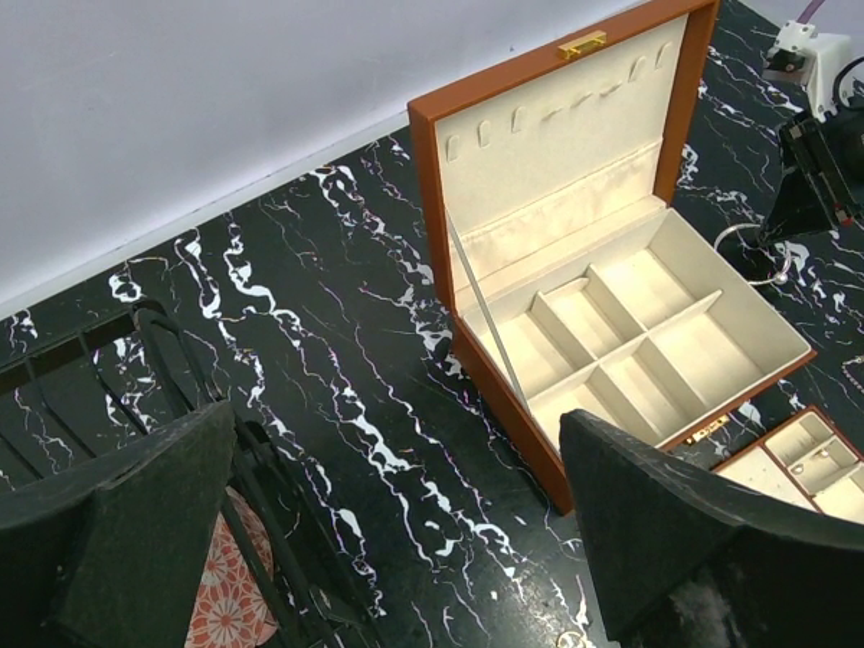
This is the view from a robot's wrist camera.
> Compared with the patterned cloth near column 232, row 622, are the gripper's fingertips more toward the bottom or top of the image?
Top.
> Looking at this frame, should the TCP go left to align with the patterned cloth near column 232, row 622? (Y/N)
Y.
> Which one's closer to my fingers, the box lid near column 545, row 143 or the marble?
box lid
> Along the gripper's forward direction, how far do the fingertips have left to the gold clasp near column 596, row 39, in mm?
288
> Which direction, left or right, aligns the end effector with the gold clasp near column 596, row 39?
right
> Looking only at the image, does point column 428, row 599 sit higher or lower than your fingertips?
Lower.
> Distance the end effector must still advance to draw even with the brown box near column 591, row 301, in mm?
289
